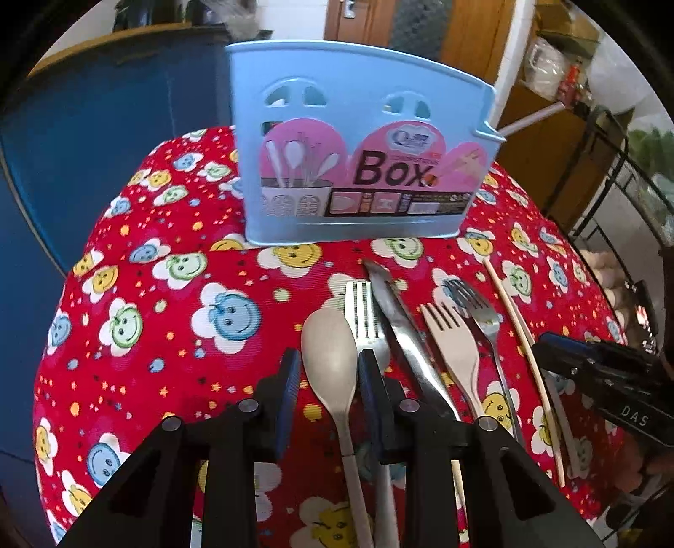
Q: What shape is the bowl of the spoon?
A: The bowl of the spoon is oval.
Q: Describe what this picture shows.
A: A black gripper reaches over a table with a red flowery cloth, where assorted cutlery and a pair of chopsticks lie in front of a light blue plastic holder.
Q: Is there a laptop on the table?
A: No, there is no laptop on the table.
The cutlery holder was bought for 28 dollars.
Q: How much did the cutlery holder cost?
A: 28 dollars
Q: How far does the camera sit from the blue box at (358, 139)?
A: 12.6cm
